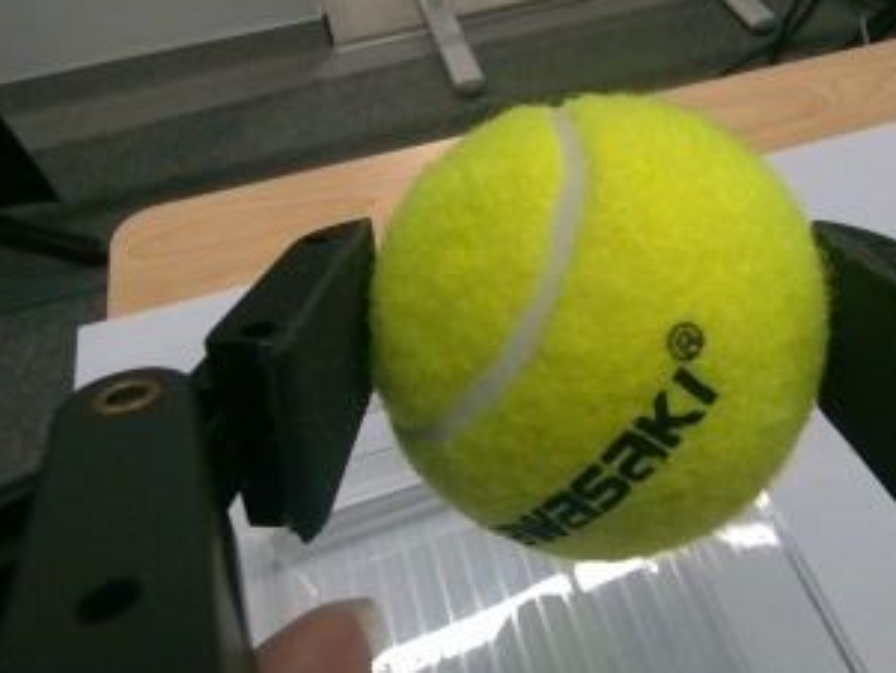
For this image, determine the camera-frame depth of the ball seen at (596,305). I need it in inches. About 3.1 inches
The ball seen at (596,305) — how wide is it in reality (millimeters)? About 66 millimeters
